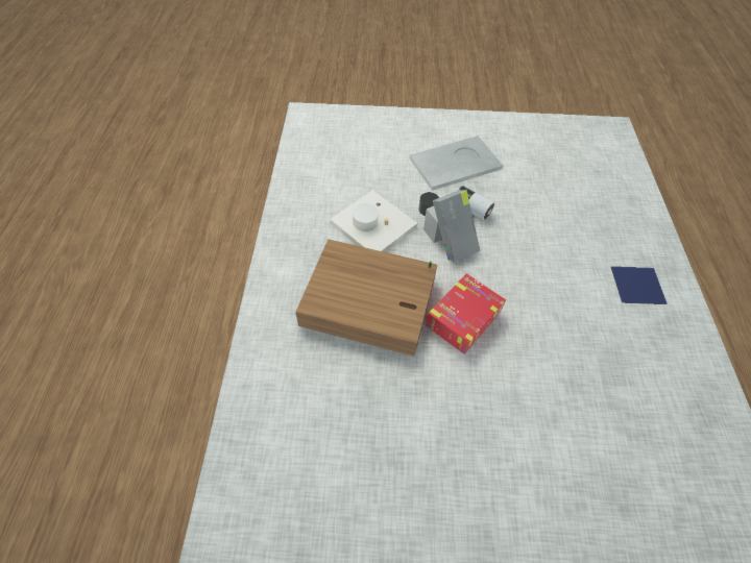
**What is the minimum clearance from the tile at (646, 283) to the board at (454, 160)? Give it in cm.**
26

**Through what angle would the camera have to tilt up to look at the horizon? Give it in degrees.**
55

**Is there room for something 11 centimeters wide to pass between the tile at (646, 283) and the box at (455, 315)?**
yes

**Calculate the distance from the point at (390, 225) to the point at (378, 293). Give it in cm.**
15

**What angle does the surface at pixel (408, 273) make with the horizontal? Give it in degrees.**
0

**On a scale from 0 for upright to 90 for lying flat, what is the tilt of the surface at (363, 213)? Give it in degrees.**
90

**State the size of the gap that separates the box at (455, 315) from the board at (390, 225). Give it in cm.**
13

